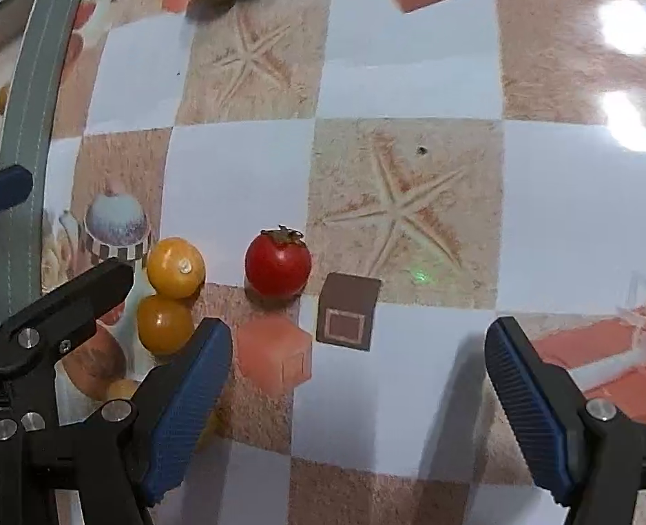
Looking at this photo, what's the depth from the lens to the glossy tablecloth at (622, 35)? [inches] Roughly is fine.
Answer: 4 inches.
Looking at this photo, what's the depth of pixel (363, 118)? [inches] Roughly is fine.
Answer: 6 inches.
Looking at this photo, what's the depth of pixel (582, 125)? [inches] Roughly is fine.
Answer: 5 inches.
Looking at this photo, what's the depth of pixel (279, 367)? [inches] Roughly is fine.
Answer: 6 inches.
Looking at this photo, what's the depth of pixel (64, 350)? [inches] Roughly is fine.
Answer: 4 inches.
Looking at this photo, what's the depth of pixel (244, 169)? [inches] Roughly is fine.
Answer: 6 inches.
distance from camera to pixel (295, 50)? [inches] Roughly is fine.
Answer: 6 inches.
